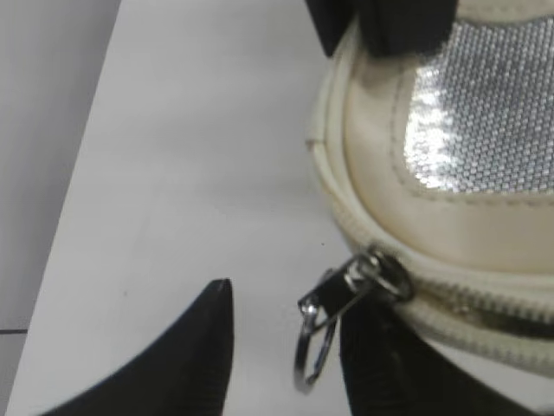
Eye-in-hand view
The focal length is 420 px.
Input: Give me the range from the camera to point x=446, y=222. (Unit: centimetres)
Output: ~8 cm.
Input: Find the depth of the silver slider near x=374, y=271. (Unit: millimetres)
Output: ~80 mm.
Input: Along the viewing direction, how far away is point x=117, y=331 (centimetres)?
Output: ~29 cm.
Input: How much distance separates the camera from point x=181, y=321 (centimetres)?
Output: ~9 cm.
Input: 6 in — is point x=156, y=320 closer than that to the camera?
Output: Nope.
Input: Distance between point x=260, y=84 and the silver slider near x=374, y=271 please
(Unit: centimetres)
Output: ~23 cm.
